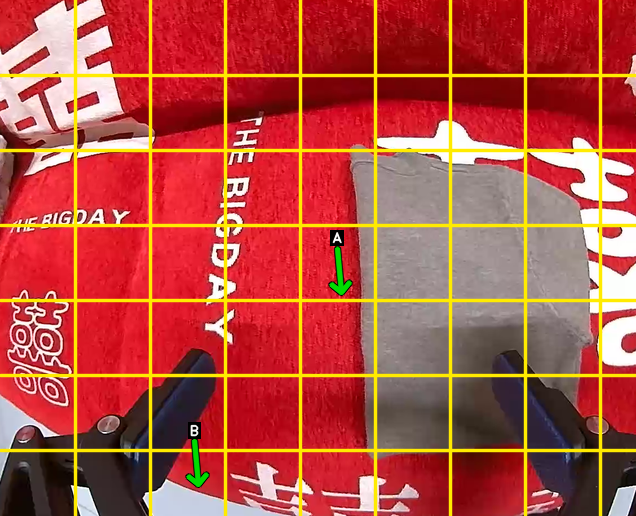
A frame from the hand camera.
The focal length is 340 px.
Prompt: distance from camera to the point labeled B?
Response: About 34.3 cm

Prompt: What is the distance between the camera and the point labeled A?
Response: About 34.5 cm

